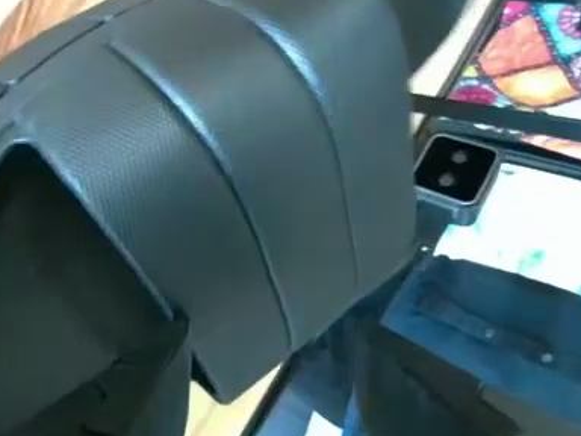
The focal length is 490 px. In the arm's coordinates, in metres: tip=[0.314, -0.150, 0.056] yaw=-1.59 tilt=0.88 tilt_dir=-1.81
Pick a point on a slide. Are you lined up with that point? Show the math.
Slide: pixel (186, 241)
Spot straight below the gripper: (221, 313)
Error right in the picture ≈ -0.005 m
Error up in the picture ≈ 0.021 m
Picture right, in the arm's axes = (cos(yaw), sin(yaw)) = (cos(-1.59), sin(-1.59)) = (-0.019, -1.000)
Picture up, in the arm's axes = (-sin(yaw), cos(yaw)) = (1.000, -0.019)
Move = error right × picture right + error up × picture up = -0.005 × (-0.019, -1.000) + 0.021 × (1.000, -0.019) = (0.021, 0.005) m
New position = tip + move = (0.314, -0.150) + (0.021, 0.005) = (0.335, -0.145) m
Length of the move = √(0.021² + 0.005²) = 0.022 m
Lined up (within 0.02 m)? 0.022 ≥ 0.02, so no
